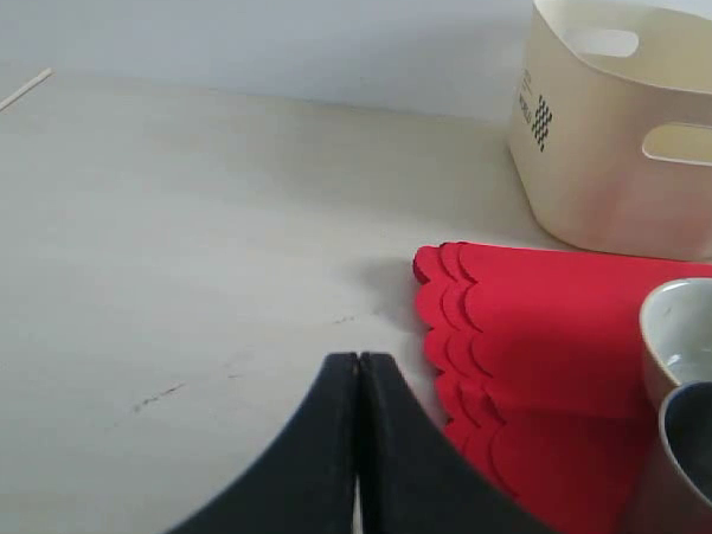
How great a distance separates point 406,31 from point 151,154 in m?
0.292

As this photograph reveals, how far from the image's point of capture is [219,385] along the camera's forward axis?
1.092 ft

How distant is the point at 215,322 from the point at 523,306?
0.198 metres

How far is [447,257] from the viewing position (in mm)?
407

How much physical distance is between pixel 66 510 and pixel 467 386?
0.206 metres

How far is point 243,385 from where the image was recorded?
0.334 m

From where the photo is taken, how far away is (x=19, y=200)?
0.457m

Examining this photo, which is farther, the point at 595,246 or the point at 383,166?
the point at 383,166

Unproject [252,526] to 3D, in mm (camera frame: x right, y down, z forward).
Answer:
(-11, 27, 63)

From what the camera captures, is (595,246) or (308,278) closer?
(308,278)

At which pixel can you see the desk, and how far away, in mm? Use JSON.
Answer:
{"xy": [160, 219], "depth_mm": 453}

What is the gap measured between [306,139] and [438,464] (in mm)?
534

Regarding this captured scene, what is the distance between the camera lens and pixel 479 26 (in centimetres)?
60.1

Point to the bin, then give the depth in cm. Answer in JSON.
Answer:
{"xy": [621, 137], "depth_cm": 39.8}

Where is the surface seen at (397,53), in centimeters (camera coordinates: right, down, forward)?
(4.5, -23.1, 62.2)

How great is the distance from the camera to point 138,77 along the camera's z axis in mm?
660

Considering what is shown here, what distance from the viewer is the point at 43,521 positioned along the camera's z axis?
0.876 ft

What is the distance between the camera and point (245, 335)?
14.35 inches

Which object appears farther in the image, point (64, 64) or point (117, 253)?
point (64, 64)
